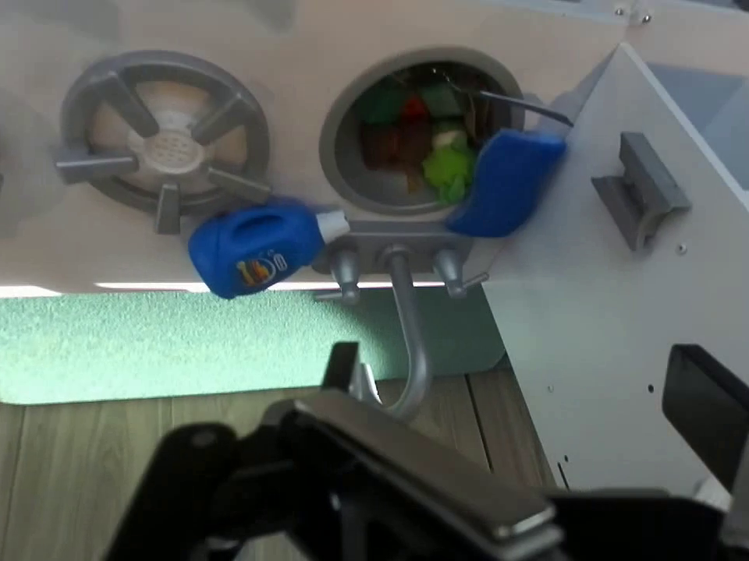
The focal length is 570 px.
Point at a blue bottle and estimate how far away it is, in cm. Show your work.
Location: (257, 245)
Opposite edges: (194, 268), (346, 220)
Apparent size = sqrt((346 - 194)^2 + (268 - 220)^2) = 159 px
Physical size: about 11.9 cm
Depth = focal length * physical size / apparent size = 570 * 11.9 / 159 = 42.7 cm
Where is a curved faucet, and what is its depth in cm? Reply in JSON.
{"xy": [413, 336], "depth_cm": 46.9}
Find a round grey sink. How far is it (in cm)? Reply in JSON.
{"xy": [331, 148], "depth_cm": 40.9}
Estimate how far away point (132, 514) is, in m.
0.08
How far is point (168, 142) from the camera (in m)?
0.37
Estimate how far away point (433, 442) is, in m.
0.10
